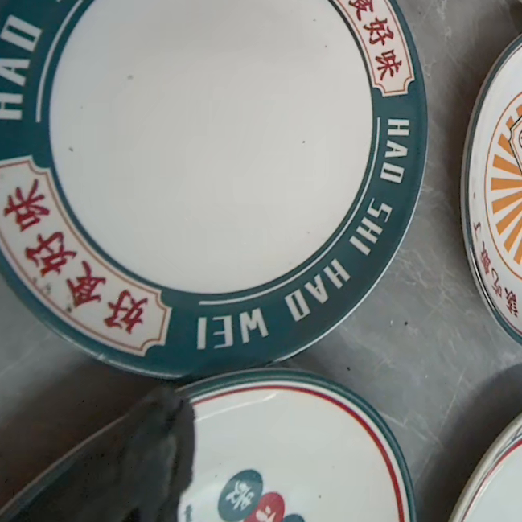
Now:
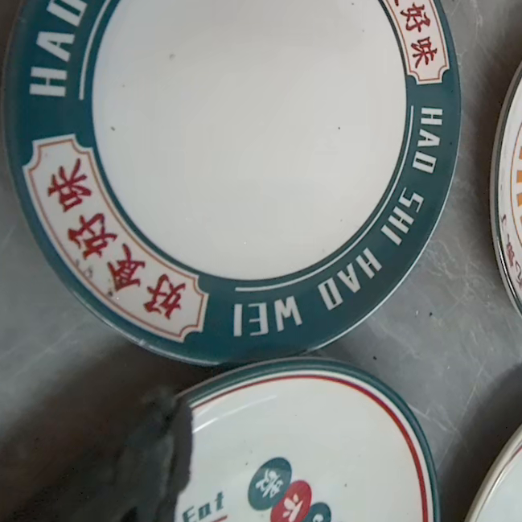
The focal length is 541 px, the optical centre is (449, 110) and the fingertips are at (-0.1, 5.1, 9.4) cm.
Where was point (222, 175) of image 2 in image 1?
[184, 192]
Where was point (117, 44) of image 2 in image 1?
[73, 67]
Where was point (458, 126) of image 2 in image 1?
[426, 136]
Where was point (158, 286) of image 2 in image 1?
[119, 302]
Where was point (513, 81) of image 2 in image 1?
[482, 90]
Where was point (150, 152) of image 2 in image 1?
[108, 171]
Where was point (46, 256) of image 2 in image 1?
[3, 275]
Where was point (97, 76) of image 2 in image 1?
[54, 99]
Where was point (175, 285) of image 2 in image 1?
[137, 300]
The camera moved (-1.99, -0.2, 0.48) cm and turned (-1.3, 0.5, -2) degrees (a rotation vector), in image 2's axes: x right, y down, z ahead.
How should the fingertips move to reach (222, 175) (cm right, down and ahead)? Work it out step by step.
Match in image 1: (184, 192)
Lens distortion: small
Without the rotation = (184, 192) rotated by (1.3, -0.5, 2) degrees = (176, 170)
Parallax in x = 176 - 222 = -46 px
Pixels from centre = 176 - 449 = -273 px
Depth = (focal length × move right - pixels from centre × move ahead) / parallax = (541 × (-1.99) - (-273) × 0.48) / (-46) = (-1076.59 - (-131.04)) / (-46) = -945.55 / (-46) = 20.6 cm
Right of the camera ≈ -8.6 cm
Down from the camera ≈ 2.3 cm
From the fingertips = (right, down, depth) - fingertips = (-8.6, 2.3, 20.6) - (-0.1, 5.1, 9.4) = (-8.5, -2.8, 11.2) cm
Between the fingers? no
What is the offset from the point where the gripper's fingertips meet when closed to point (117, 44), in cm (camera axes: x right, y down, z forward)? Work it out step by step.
Match in image 1: (73, 67)
Lens distortion: small
Without the rotation = (73, 67) rotated by (1.3, -0.5, 2) degrees = (67, 41)
Parallax in x = 67 - 117 = -50 px
Pixels from centre = 67 - 449 = -382 px
Depth = (focal length × move right - pixels from centre × move ahead) / parallax = (541 × (-1.99) - (-382) × 0.48) / (-50) = (-1076.59 - (-183.36)) / (-50) = -893.23 / (-50) = 17.9 cm
Right of the camera ≈ -11.0 cm
Down from the camera ≈ -2.0 cm
From the fingertips = (right, down, depth) - fingertips = (-11.0, -2.0, 17.9) - (-0.1, 5.1, 9.4) = (-10.9, -7.1, 8.5) cm
Between the fingers? no
